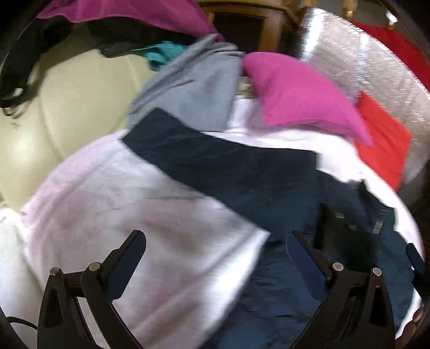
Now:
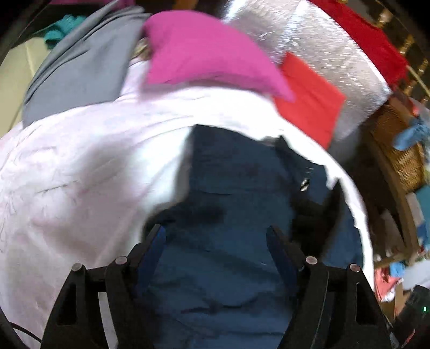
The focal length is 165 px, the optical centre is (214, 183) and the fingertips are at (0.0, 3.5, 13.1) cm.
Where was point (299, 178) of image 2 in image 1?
[374, 220]
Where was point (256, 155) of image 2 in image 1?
[345, 195]
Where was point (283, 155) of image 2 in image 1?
[363, 198]
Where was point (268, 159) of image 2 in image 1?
[353, 199]
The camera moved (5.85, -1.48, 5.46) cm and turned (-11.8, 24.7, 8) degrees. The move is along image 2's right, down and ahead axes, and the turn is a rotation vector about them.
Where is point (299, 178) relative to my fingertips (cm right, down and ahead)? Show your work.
In image 1: (374, 220)
Lens distortion: too large to triangulate
Estimated depth ≈ 31.6 cm
Right of the camera ≈ 17.8 cm
Down from the camera ≈ -1.0 cm
From the fingertips = (right, down, depth) - fingertips = (17.8, -1.0, 31.6) - (0.0, 3.5, 13.1) = (17.8, -4.5, 18.5) cm
Between the fingers? no
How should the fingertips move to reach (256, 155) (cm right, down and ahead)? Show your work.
In image 1: (345, 195)
Lens distortion: too large to triangulate
Estimated depth ≈ 30.3 cm
Right of the camera ≈ 7.9 cm
Down from the camera ≈ -5.5 cm
From the fingertips = (right, down, depth) - fingertips = (7.9, -5.5, 30.3) - (0.0, 3.5, 13.1) = (7.9, -9.0, 17.2) cm
Between the fingers? no
